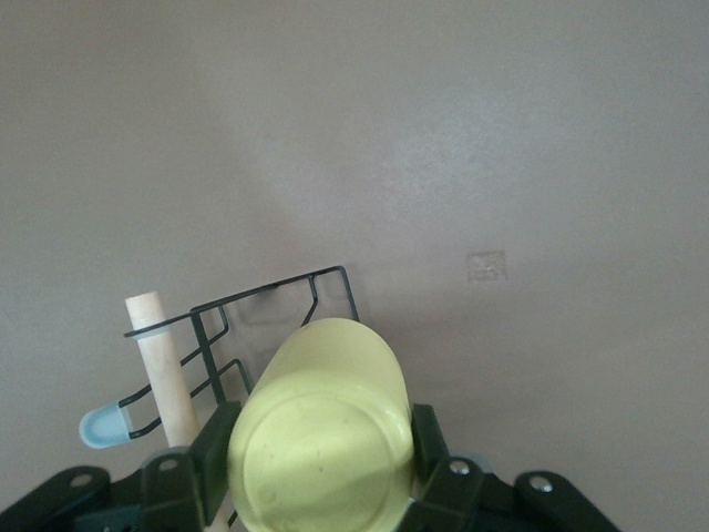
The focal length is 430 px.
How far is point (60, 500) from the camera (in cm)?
9.6
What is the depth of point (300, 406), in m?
0.122
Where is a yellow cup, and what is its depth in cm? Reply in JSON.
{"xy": [321, 446], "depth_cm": 12.1}
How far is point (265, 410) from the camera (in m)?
0.123
